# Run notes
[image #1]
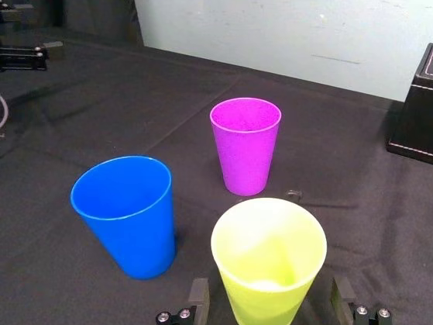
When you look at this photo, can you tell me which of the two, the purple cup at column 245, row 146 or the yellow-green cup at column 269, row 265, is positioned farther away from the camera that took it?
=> The purple cup.
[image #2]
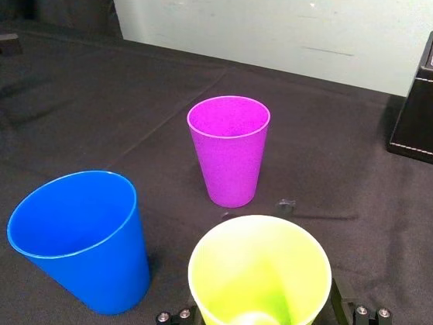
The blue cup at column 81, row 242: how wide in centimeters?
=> 8.5cm.
